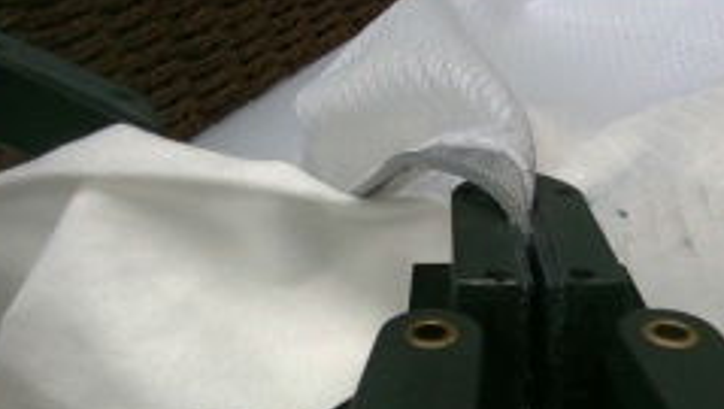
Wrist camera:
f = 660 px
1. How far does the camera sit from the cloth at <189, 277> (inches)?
5.0in
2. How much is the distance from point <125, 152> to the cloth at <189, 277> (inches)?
1.0in
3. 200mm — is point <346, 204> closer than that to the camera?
Yes
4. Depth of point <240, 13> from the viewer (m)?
0.344m
